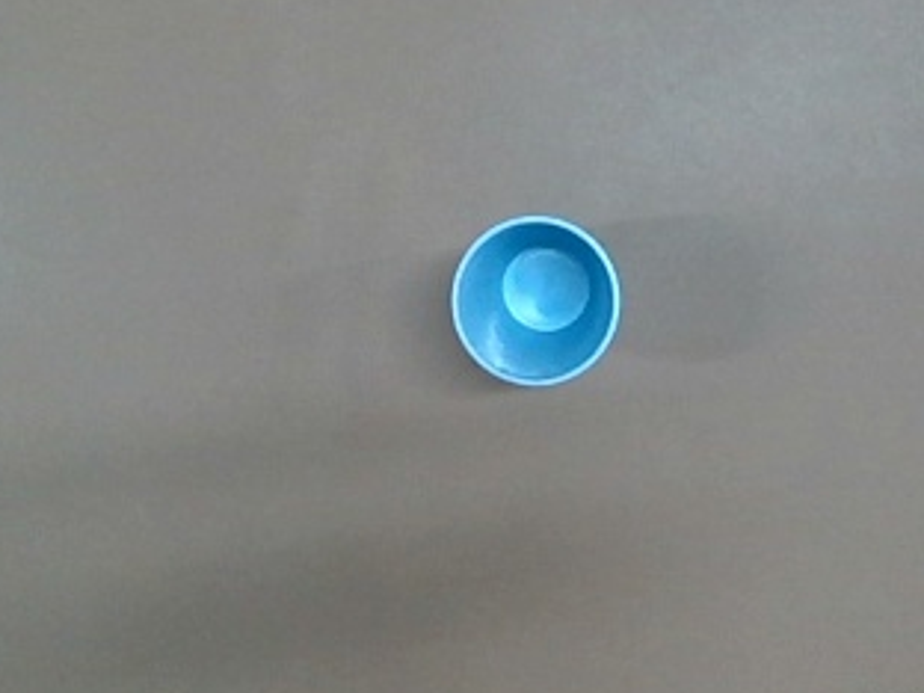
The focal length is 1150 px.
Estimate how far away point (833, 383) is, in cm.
63.9
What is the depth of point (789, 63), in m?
0.623
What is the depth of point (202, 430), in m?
0.647
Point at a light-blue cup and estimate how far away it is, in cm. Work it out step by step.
Pixel: (531, 291)
Opposite edges: (537, 217), (537, 386)
Span in pixels = 386 - 217 = 169 px
Physical span ≈ 8.8 cm
Distance from the camera = focal length * physical span / span in pixels = 1150 * 8.8 / 169 = 59.9 cm
